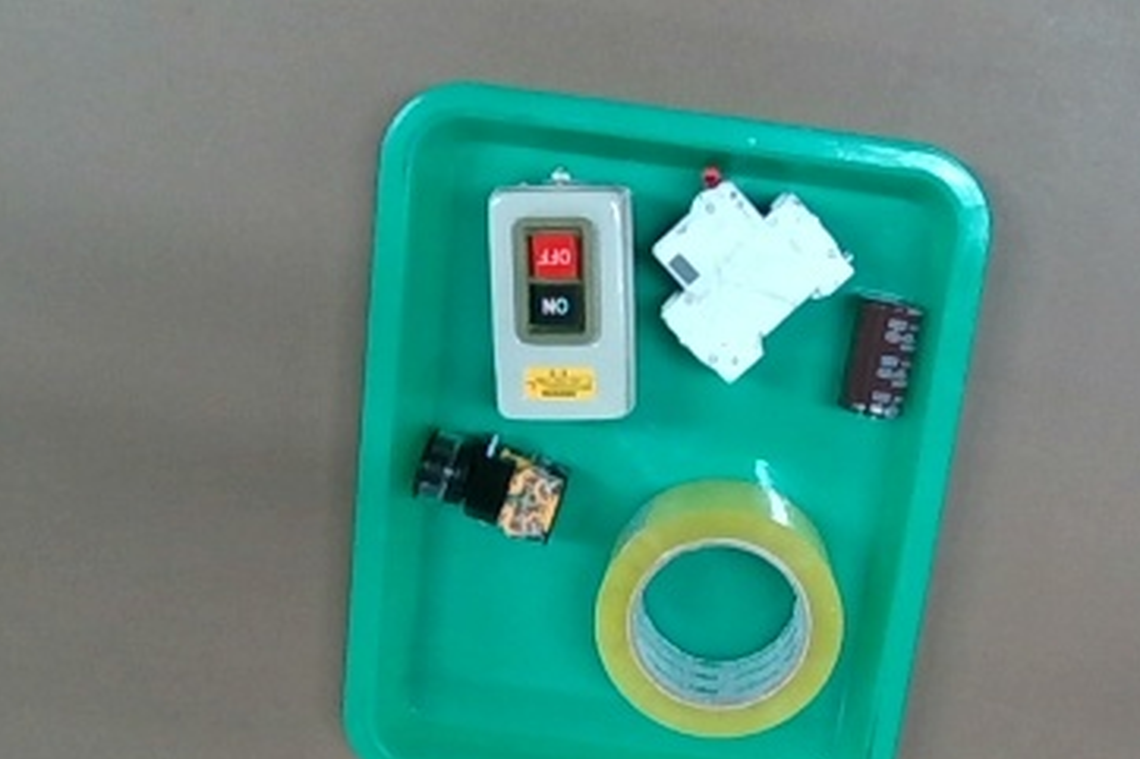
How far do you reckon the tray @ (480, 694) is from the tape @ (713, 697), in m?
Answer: approx 0.125 m
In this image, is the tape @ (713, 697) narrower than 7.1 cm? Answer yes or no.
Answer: No
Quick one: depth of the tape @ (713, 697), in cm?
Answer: Roughly 56.7 cm.
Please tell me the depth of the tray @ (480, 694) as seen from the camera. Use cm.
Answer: Depth: 61.3 cm.
